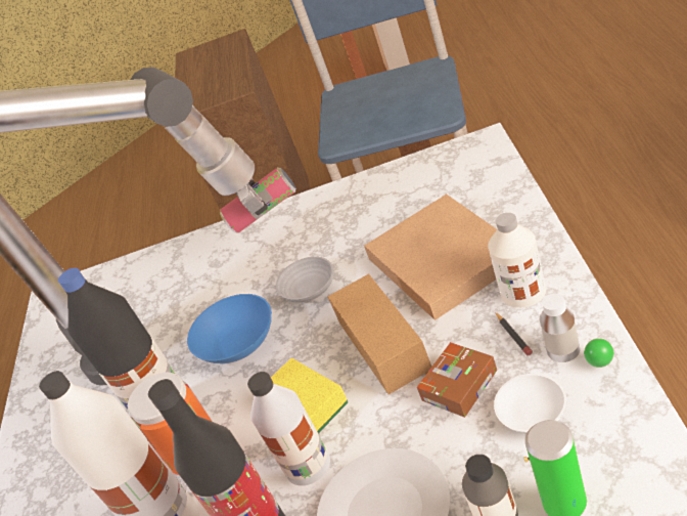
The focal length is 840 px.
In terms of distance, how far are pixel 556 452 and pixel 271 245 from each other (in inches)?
31.49

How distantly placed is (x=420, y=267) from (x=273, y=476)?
402mm

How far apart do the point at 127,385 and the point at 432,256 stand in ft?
1.674

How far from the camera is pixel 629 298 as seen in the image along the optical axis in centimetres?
227.3

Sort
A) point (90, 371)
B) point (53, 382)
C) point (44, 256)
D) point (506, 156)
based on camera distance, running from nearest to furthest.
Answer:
point (53, 382) < point (44, 256) < point (90, 371) < point (506, 156)

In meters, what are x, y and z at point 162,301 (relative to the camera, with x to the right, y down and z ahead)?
(-0.332, 0.080, 1.545)

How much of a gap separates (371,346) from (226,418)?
0.846 feet

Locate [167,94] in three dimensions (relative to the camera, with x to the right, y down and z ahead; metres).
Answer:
(-0.266, -0.246, 1.274)

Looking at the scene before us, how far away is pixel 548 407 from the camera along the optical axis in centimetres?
110.0

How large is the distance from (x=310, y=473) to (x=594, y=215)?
171.0 centimetres

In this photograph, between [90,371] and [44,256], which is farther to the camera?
[90,371]

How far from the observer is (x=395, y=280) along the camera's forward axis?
1369 millimetres

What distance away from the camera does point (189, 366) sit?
139.1cm

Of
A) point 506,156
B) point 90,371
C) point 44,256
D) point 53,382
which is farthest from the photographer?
point 506,156

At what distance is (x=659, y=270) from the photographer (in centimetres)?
231.2

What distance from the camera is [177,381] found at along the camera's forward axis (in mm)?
1167

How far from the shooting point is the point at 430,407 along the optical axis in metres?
1.168

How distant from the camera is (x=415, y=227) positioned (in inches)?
55.86

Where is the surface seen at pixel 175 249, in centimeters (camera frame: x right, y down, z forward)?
(-33.0, -1.7, 165.8)

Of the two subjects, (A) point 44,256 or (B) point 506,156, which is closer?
(A) point 44,256

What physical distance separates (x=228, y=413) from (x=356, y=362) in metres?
0.209

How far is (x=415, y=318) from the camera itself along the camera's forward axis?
4.288ft

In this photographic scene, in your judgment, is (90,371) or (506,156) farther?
(506,156)
